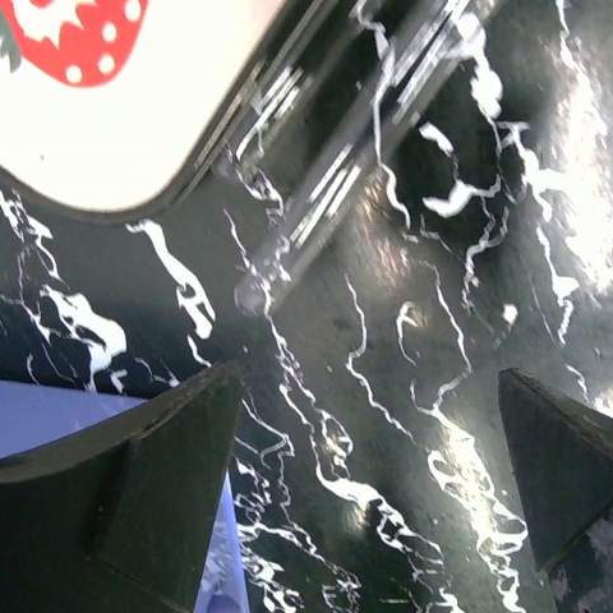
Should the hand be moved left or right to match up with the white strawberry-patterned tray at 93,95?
left
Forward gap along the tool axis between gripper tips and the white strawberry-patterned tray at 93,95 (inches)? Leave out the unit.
2.7
